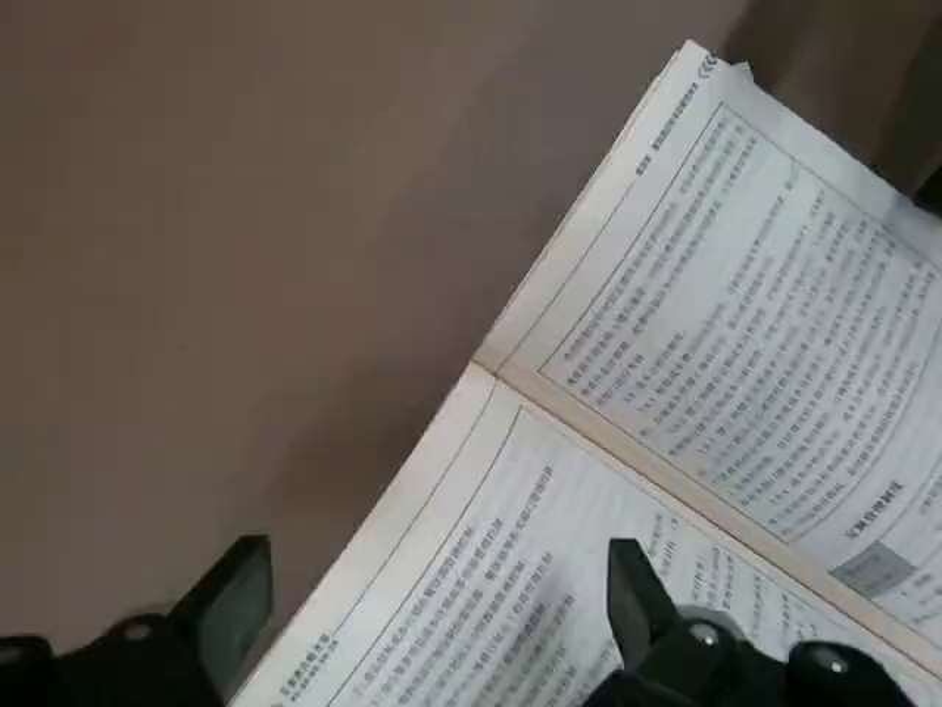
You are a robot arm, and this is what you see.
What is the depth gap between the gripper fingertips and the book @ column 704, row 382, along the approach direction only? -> around 0.059 metres
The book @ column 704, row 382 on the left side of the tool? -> no
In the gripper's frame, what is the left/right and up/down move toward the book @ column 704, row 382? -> right by 0.092 metres, then up by 0.036 metres
